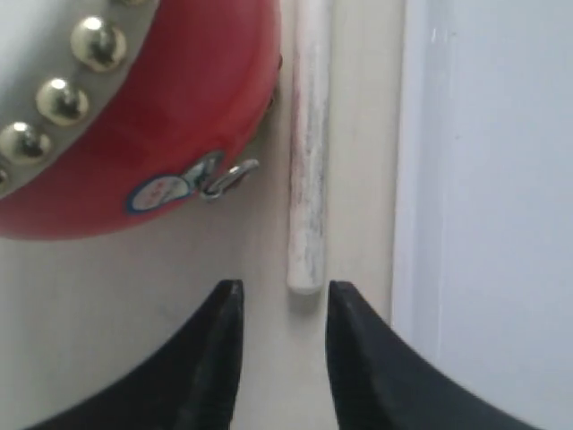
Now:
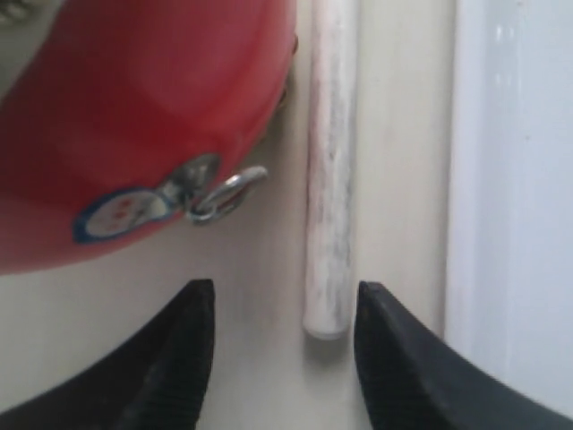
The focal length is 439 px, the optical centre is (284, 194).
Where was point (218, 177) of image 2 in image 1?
[223, 167]
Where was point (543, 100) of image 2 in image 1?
[468, 109]
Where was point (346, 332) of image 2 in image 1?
[319, 289]
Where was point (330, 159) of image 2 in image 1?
[307, 155]
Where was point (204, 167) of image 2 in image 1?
[213, 159]
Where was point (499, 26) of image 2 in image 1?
[435, 52]
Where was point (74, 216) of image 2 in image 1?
[127, 193]
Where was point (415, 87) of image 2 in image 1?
[373, 98]
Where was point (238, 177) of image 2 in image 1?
[238, 167]
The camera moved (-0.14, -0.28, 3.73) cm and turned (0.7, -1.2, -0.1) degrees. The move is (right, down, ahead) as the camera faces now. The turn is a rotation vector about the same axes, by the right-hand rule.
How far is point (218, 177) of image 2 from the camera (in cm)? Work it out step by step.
Match in image 1: (223, 167)
Lens distortion: small
With the camera's turn undone = (223, 167) rotated by (-0.7, 1.2, 0.1) degrees = (232, 172)
Shift in x = 232 − 218 = 14 px
Pixels from centre = 232 − 284 = -52 px
Depth = (focal length × move right − pixels from centre × move ahead) / shift = (439 × (-0.14) − (-52) × 3.73) / 14 = (-61.46 − (-193.96)) / 14 = 132.5 / 14 = 9.5 cm
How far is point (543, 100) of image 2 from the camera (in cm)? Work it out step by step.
Match in image 1: (468, 109)
Lens distortion: small
With the camera's turn undone = (468, 109) rotated by (-0.7, 1.2, 0.1) degrees = (479, 114)
Shift in x = 479 − 543 = -64 px
Pixels from centre = 479 − 284 = 195 px
Depth = (focal length × move right − pixels from centre × move ahead) / shift = (439 × (-0.14) − 195 × 3.73) / (-64) = (-61.46 − 727.35) / (-64) = -788.81 / (-64) = 12.3 cm
